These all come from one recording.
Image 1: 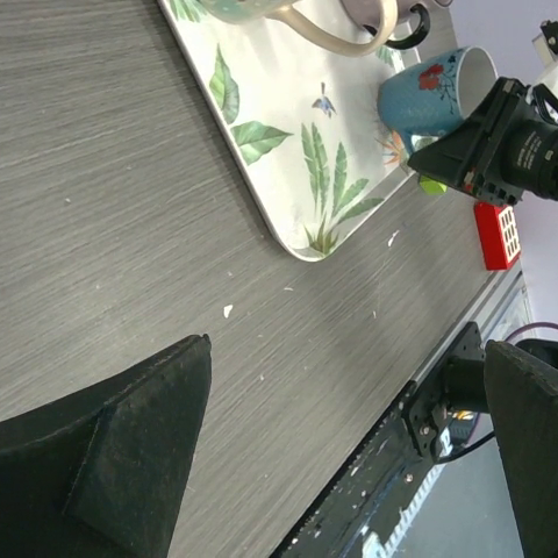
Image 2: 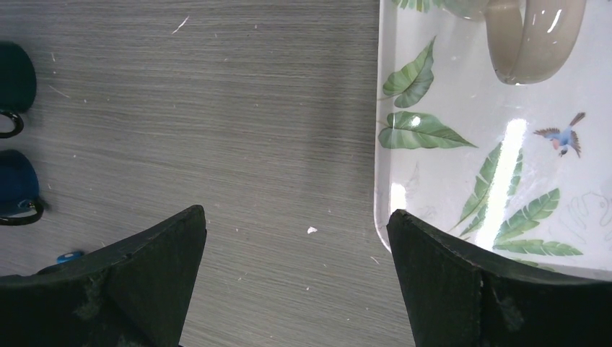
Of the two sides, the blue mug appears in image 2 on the left.
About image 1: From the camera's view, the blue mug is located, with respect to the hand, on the right.
